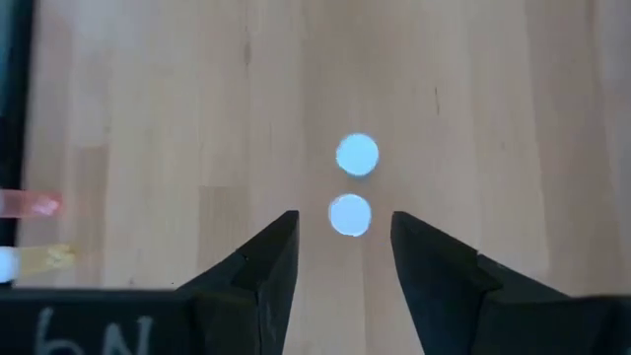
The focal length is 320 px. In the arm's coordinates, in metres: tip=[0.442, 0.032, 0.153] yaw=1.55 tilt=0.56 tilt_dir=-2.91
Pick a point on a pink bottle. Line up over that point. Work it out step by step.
Pink bottle: pixel (23, 203)
Going straight down, the gripper lands at: (353, 229)
Offset right in the picture ≈ -0.308 m
Offset up in the picture ≈ 0.022 m
Picture right, in the arm's axes = (cos(yaw), sin(yaw)) = (cos(1.55), sin(1.55)) = (0.021, 1.000)
Picture up, in the arm's axes = (-sin(yaw), cos(yaw)) = (-1.000, 0.021)
Move = offset right × picture right + offset up × picture up = -0.308 × (0.021, 1.000) + 0.022 × (-1.000, 0.021) = (-0.028, -0.308) m
Target = tip + move = (0.442, 0.032) + (-0.028, -0.308) = (0.414, -0.276) m
Distance to move = √((-0.028)² + (-0.308)²) = 0.309 m
Lined up to begin with (within 0.02 m)? 0.309 ≥ 0.02, so no
